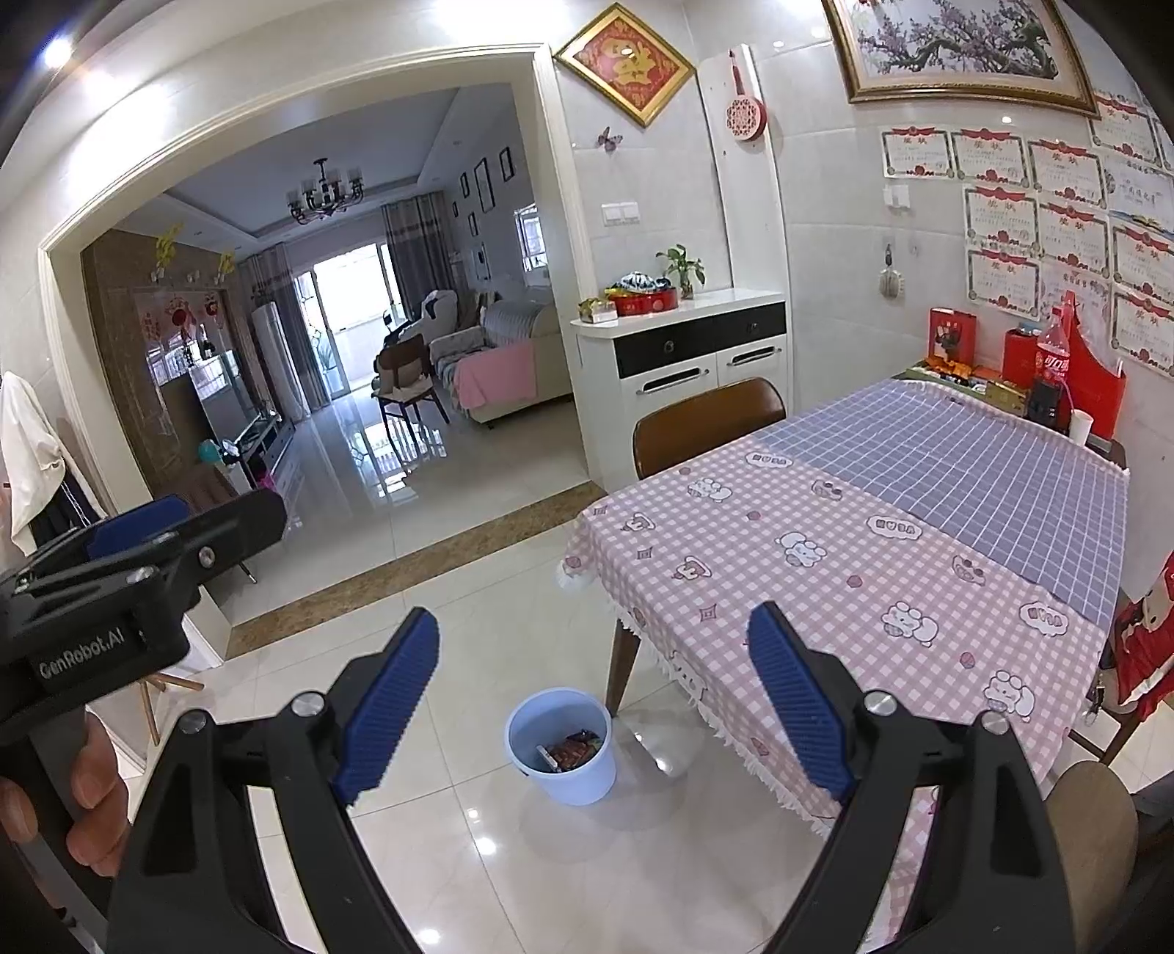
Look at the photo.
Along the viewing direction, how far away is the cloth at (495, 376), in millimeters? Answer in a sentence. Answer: In this image, the depth of the cloth at (495, 376) is roughly 3079 mm.
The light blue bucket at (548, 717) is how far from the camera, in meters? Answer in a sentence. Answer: The range from the camera to the light blue bucket at (548, 717) is 1.037 m.
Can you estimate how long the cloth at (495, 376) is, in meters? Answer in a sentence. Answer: The true length of the cloth at (495, 376), not its pixel size, is 0.598 m.
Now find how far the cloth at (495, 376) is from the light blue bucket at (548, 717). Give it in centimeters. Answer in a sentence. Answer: The distance of the light blue bucket at (548, 717) from the cloth at (495, 376) is about 253.6 cm.
